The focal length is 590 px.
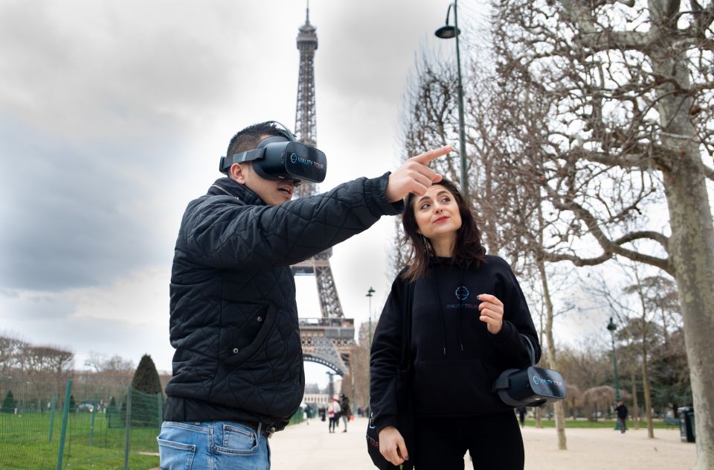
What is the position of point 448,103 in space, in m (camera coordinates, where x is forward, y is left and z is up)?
(17.30, -2.66, 3.85)

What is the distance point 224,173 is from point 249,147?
0.15 metres

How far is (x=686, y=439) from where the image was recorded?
17.5 meters

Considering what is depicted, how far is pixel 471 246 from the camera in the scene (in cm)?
274

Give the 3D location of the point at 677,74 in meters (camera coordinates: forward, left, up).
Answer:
(8.64, -4.68, 2.35)

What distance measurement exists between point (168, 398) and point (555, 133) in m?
8.31

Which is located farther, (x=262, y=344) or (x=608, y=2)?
(x=608, y=2)

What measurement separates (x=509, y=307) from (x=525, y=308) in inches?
2.9

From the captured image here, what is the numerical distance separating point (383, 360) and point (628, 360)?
3587cm

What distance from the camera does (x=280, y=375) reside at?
1.87 meters

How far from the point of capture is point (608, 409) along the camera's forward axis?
4259 centimetres

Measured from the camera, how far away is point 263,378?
1820mm

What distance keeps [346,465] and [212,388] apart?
32.2 feet

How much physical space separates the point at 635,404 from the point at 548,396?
110 feet

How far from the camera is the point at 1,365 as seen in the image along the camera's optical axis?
31344 millimetres

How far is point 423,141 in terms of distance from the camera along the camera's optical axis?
17.5 m

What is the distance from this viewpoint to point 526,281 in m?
17.1

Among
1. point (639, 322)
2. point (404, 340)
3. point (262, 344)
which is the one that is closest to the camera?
point (262, 344)

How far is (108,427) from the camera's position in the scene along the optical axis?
11805mm

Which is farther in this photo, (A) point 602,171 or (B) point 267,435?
(A) point 602,171

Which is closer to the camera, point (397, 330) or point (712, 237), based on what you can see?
point (397, 330)

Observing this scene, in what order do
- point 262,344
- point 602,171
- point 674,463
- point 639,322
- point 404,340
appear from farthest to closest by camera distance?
point 639,322 → point 674,463 → point 602,171 → point 404,340 → point 262,344

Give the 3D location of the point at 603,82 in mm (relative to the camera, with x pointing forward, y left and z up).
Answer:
(8203, -3418, 2114)
